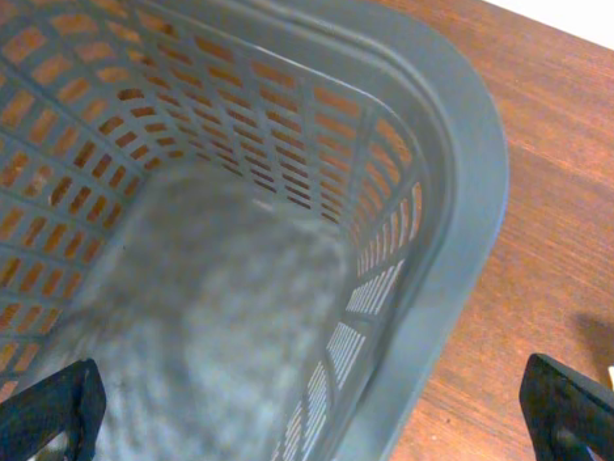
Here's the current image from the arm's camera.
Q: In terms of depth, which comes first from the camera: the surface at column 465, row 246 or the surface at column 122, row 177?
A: surface at column 465, row 246
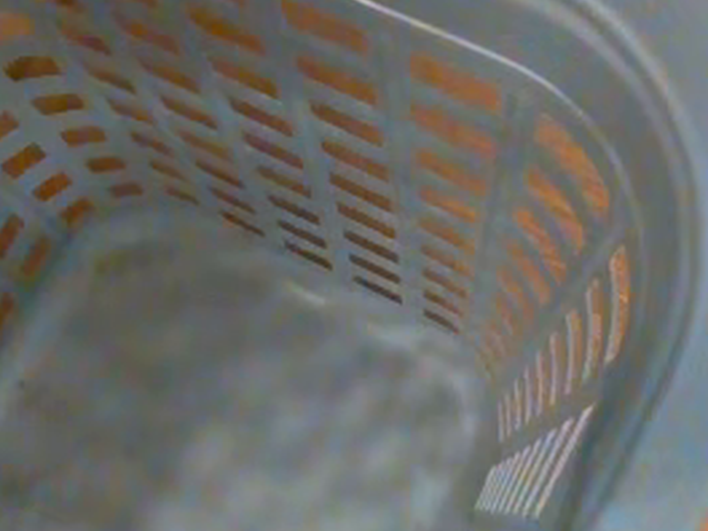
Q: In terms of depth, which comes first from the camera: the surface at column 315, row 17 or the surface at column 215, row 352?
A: surface at column 315, row 17
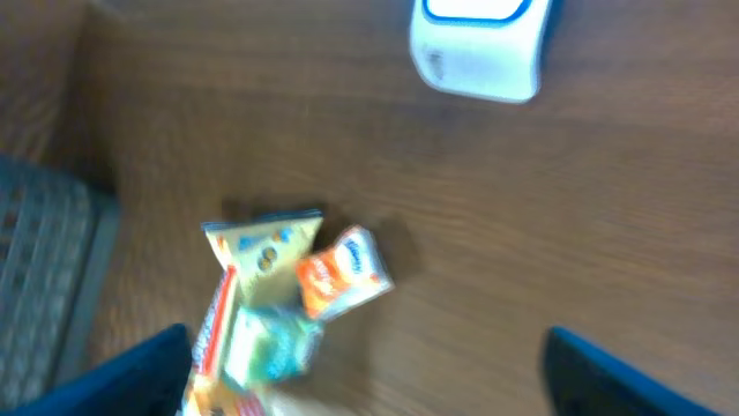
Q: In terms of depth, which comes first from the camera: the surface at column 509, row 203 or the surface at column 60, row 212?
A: surface at column 509, row 203
